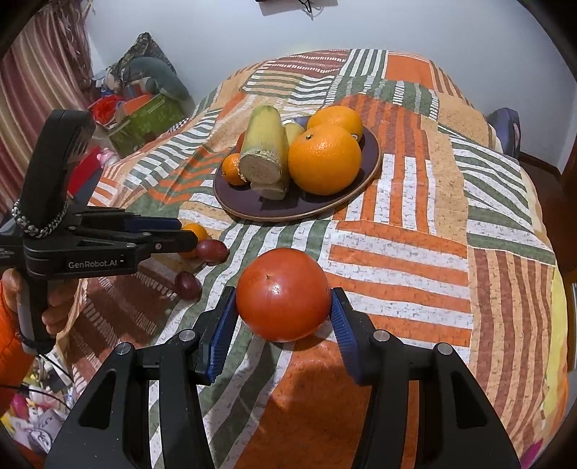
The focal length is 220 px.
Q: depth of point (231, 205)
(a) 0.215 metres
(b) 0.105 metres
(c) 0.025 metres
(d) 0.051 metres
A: a
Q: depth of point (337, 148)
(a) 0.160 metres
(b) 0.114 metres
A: a
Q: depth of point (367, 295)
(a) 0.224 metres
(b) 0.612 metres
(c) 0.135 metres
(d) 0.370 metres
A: c
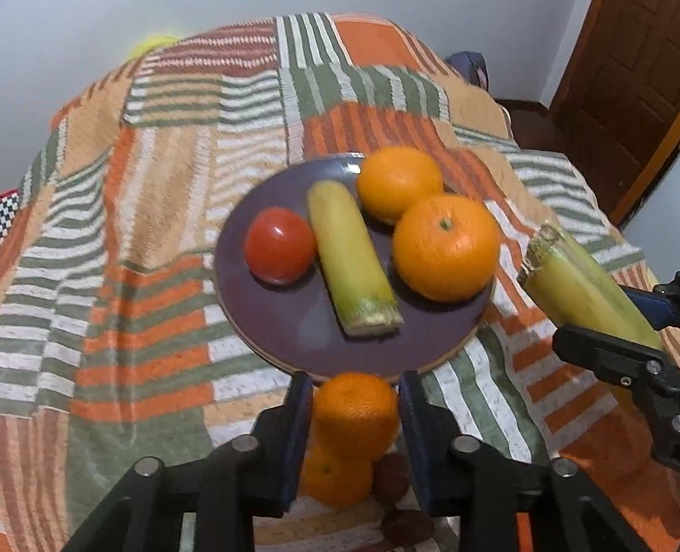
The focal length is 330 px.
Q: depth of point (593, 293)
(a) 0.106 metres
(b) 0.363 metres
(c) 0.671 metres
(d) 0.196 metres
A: a
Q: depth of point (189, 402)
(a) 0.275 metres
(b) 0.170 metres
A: b
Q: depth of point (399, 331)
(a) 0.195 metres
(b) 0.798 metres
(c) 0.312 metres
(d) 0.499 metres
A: a
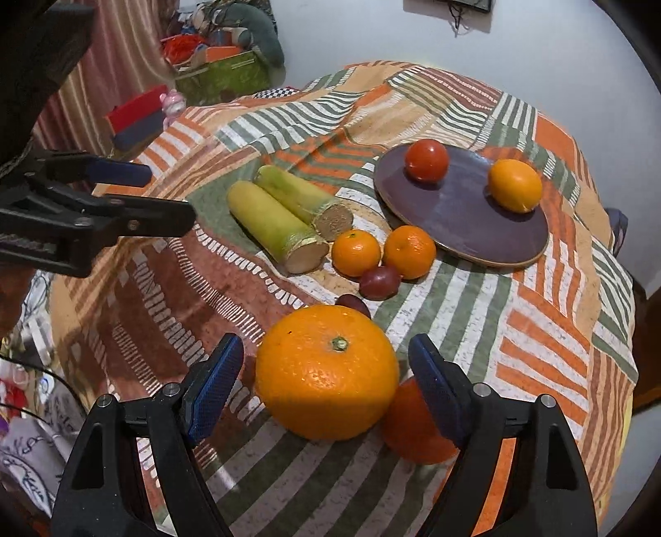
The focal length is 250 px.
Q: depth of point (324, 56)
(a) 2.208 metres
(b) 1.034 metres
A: b
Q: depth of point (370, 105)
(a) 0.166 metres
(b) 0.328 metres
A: b
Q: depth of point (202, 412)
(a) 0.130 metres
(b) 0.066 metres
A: b
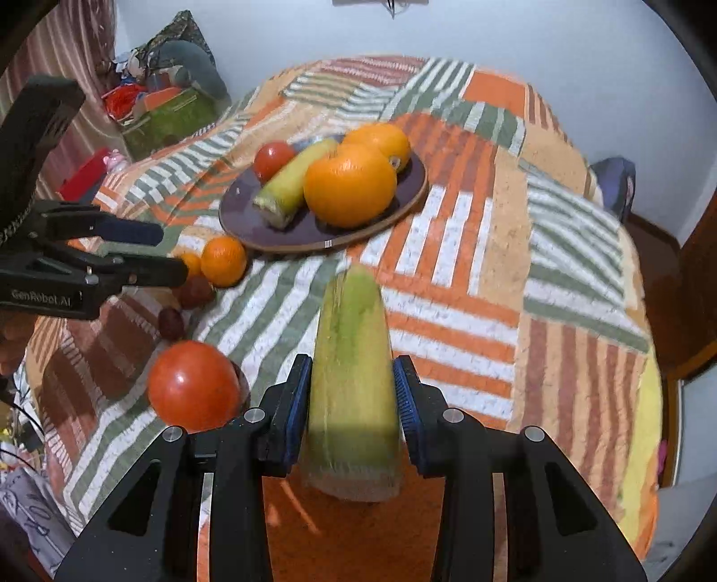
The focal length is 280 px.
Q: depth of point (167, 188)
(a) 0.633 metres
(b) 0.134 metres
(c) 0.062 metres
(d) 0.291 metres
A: d
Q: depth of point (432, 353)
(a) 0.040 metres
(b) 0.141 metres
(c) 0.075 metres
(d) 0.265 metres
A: b
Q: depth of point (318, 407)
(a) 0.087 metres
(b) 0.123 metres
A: a
